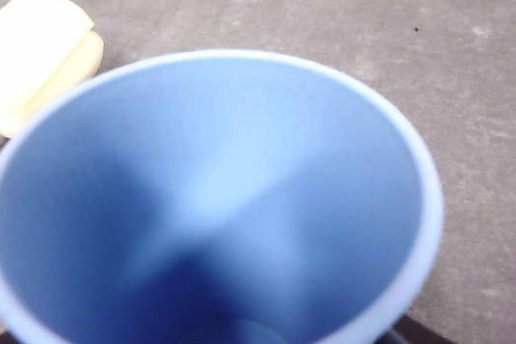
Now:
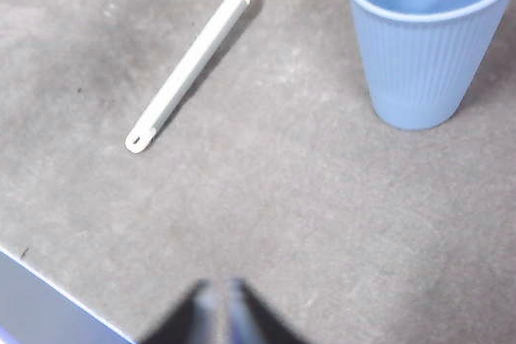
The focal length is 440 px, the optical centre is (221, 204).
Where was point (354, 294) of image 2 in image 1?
out of view
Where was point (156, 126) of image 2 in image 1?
out of view
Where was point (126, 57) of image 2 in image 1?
out of view
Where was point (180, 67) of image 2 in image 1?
out of view
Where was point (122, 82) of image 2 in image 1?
out of view
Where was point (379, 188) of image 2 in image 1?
out of view
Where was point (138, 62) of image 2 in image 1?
out of view
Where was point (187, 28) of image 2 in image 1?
out of view
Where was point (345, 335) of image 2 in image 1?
out of view
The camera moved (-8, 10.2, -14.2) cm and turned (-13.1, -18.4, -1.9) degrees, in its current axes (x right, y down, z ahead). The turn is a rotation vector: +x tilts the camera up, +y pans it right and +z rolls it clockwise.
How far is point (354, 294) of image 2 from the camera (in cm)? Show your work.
Same point in image 1: out of view, so can't triangulate
Estimated depth ≈ 26.4 cm
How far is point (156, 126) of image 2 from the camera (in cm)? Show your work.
Same point in image 1: out of view, so can't triangulate
Estimated depth ≈ 36.4 cm
